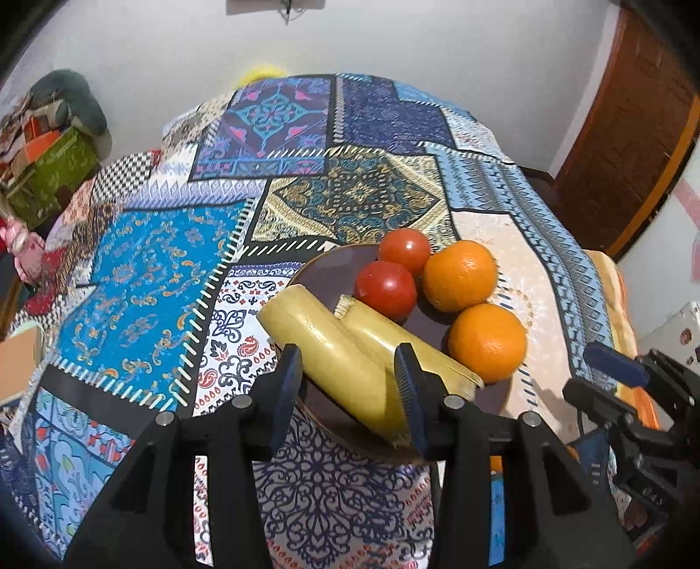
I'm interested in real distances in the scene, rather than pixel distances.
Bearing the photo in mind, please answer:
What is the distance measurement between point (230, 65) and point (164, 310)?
3.965 feet

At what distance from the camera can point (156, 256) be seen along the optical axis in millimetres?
233

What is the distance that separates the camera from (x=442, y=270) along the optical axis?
19.8 cm

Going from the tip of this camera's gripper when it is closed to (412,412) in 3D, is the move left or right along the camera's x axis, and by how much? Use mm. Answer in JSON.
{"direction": "right", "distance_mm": 21}

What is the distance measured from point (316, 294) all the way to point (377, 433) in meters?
0.113

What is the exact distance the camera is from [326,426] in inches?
5.34

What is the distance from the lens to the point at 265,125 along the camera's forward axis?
0.358m

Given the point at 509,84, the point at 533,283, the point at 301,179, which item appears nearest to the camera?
the point at 533,283

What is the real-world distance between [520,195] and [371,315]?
0.342 metres

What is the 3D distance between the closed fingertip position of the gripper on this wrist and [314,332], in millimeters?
26

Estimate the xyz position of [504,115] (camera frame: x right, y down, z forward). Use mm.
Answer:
(954, -1039, 1234)

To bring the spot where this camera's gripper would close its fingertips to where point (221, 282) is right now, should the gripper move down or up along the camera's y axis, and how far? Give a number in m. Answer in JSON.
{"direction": "up", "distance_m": 0.035}

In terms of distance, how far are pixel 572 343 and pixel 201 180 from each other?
500mm

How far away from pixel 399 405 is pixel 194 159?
1.340 feet

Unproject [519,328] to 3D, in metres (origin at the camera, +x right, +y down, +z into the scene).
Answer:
(0.128, 0.035, 0.174)

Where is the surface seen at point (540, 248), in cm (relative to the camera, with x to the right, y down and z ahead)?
(23.0, -4.1, 26.8)

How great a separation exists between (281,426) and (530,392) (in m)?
0.218

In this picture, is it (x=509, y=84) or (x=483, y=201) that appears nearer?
(x=483, y=201)

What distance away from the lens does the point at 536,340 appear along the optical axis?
8.47 inches

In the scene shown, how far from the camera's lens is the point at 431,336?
0.212 meters

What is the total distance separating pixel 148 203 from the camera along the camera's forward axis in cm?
29.3

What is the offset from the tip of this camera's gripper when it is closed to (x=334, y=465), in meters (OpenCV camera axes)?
(-0.011, 0.079, 0.009)

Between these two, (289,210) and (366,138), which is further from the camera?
(366,138)

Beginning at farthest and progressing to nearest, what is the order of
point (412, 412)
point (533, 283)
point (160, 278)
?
point (533, 283), point (160, 278), point (412, 412)

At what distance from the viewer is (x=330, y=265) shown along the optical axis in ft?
0.739

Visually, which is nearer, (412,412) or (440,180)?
(412,412)

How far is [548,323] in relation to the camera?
0.220 metres
